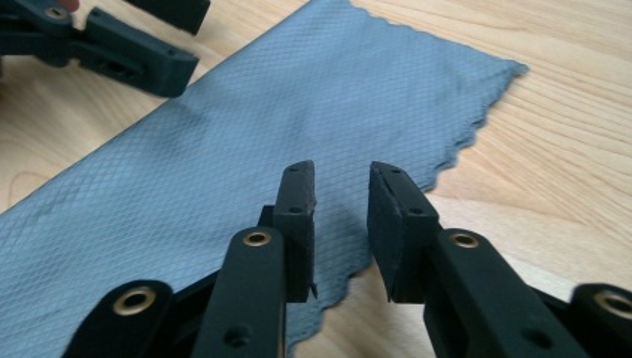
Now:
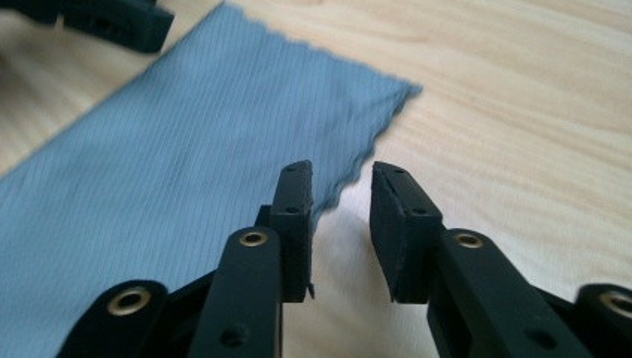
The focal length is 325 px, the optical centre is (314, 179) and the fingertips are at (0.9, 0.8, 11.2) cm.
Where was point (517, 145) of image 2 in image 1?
out of view
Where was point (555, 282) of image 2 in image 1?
out of view
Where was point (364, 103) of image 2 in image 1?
[473, 78]
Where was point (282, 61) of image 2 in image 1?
[387, 39]
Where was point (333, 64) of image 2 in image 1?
[438, 43]
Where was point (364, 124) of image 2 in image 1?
[475, 97]
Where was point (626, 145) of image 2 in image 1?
out of view
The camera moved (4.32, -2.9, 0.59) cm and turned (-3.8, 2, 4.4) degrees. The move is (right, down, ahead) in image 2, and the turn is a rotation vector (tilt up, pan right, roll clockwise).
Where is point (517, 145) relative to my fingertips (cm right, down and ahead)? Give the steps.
Match in image 1: out of view, so can't triangulate
Depth by eye ≈ 13.1 cm
Right of the camera = (x - centre x) · depth / focal length = (517 - 314) · 13.1 / 325 = 8.2 cm
Down from the camera = (y - centre y) · depth / focal length = (145 - 179) · 13.1 / 325 = -1.4 cm
Offset = (right, down, depth) - fingertips = (8.2, -1.4, 13.1) - (0.9, 0.8, 11.2) = (7.3, -2.2, 1.9) cm
Is that point where the fingertips would close? no
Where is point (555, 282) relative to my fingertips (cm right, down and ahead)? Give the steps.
Match in image 1: out of view, so can't triangulate
Depth by eye ≈ 10.6 cm
Right of the camera = (x - centre x) · depth / focal length = (555 - 314) · 10.6 / 325 = 7.9 cm
Down from the camera = (y - centre y) · depth / focal length = (282 - 179) · 10.6 / 325 = 3.4 cm
Offset = (right, down, depth) - fingertips = (7.9, 3.4, 10.6) - (0.9, 0.8, 11.2) = (7.0, 2.6, -0.6) cm
Is that point where the fingertips would close? no
